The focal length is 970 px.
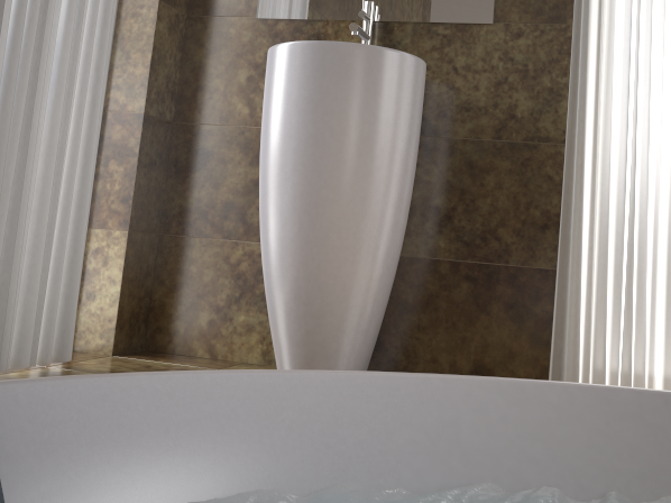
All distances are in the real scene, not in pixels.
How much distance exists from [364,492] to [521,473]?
0.76ft

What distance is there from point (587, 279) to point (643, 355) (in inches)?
9.5

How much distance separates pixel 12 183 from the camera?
7.57ft

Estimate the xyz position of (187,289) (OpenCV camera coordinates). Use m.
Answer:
(-0.46, 0.11, 3.11)

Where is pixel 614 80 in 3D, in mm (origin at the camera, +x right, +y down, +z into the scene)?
(805, -486, 2736)

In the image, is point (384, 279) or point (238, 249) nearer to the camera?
point (384, 279)

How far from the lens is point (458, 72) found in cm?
288

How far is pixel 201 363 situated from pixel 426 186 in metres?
0.83

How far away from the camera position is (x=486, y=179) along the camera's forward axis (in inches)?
112

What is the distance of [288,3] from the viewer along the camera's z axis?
3.03 m

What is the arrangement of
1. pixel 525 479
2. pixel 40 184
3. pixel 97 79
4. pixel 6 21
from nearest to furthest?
pixel 525 479, pixel 6 21, pixel 40 184, pixel 97 79

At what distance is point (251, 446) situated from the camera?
1.20 m

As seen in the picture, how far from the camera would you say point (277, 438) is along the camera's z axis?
1.23 m

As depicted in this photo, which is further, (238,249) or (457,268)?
(238,249)

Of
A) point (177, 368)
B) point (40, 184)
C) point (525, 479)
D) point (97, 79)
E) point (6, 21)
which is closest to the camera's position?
point (525, 479)

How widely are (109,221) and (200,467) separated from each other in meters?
1.93

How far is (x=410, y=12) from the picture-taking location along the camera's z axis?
2.92 m

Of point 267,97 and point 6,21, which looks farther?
point 267,97

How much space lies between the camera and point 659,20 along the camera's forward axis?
106 inches

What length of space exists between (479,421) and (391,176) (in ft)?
4.28

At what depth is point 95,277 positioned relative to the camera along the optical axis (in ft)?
9.77

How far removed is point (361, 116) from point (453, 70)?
1.61ft

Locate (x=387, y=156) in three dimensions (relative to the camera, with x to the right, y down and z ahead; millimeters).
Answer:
(138, -250, 2576)
